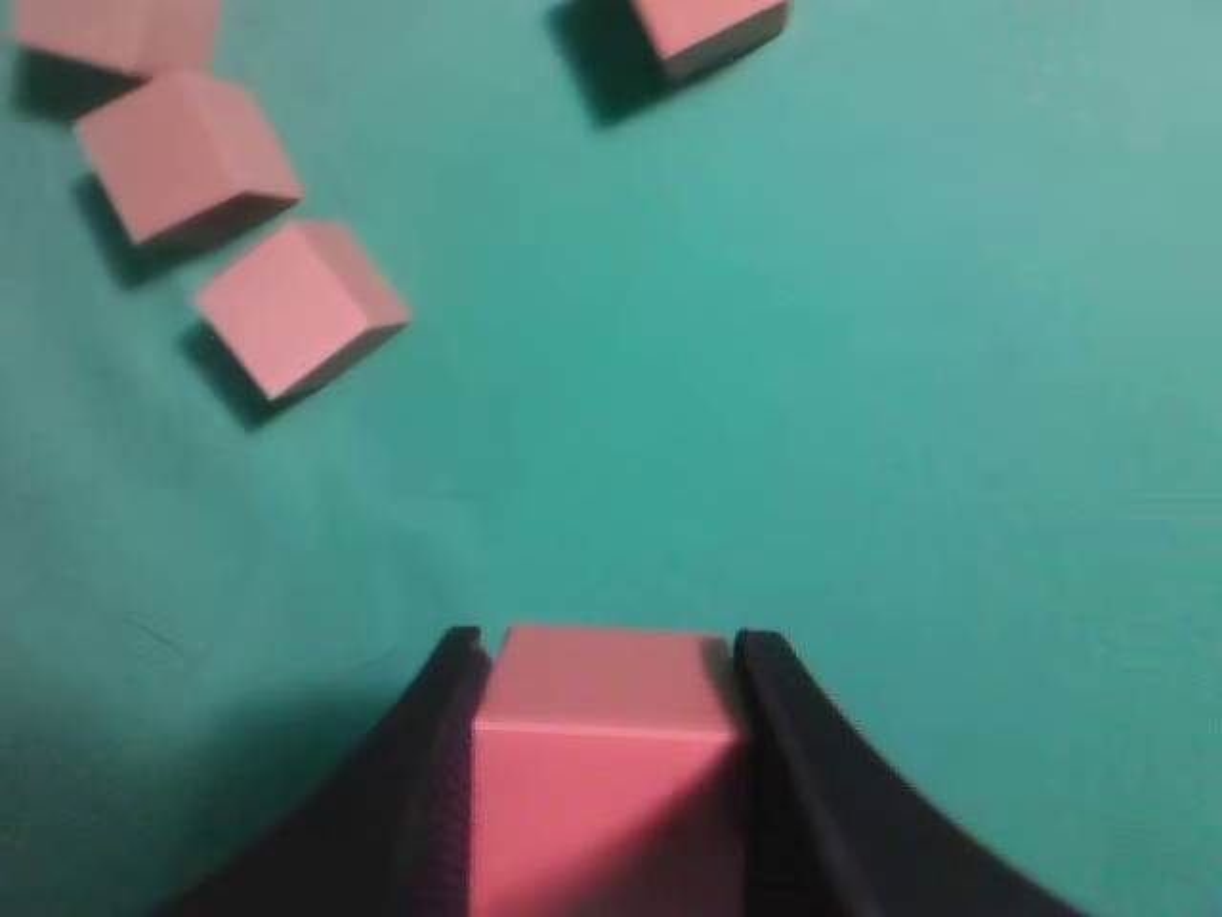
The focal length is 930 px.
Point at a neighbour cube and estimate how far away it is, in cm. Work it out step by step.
Pixel: (193, 167)
Opposite edges: (111, 198), (264, 121)
Apparent span = √((264 - 111)² + (198 - 121)²) = 171 px
Actual span ≈ 4.2 cm
Depth = focal length · actual span / apparent span = 930 · 4.2 / 171 = 22.8 cm
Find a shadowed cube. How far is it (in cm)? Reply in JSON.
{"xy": [697, 37], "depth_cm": 19.8}
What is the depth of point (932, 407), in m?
0.231
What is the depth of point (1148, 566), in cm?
23.0
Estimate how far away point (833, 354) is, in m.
0.233
